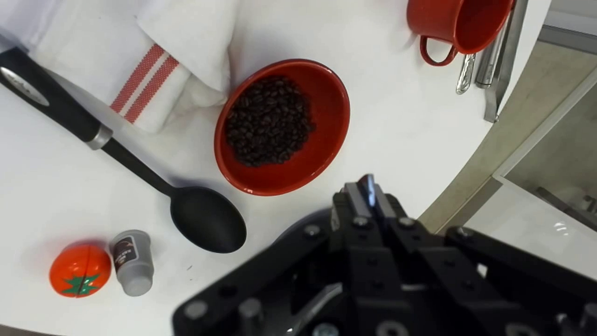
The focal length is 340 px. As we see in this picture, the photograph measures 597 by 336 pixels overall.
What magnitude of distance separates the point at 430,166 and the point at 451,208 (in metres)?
1.771

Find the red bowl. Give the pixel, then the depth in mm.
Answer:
(329, 115), 409 mm

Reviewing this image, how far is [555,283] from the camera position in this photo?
9.8 cm

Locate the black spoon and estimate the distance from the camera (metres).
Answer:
(140, 169), 0.359 metres

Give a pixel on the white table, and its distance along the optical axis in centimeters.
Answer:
[396, 140], 54.9 centimeters

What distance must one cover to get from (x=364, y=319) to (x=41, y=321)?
508mm

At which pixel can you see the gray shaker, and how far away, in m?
[135, 269], 0.384 m

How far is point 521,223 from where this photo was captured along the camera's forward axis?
6.859 feet

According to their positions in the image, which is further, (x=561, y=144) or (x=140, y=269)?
(x=561, y=144)

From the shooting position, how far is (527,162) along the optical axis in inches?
84.62

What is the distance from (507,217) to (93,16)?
8.008ft

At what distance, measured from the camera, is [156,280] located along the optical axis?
0.478 metres

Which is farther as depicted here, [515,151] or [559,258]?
[515,151]

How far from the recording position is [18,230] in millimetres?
351

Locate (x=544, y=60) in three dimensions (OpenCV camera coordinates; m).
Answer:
(1.259, -0.549, 1.750)

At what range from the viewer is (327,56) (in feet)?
1.340

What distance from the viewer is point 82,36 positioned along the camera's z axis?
0.277m

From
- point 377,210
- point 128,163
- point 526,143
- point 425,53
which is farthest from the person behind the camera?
point 526,143

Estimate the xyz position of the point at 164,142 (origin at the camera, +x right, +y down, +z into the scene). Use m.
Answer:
(-0.144, -0.028, 0.372)

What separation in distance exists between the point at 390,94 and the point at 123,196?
369mm

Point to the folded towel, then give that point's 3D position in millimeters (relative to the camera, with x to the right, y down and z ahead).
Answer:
(187, 46), at (-92, -102, 287)

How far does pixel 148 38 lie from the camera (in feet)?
0.945
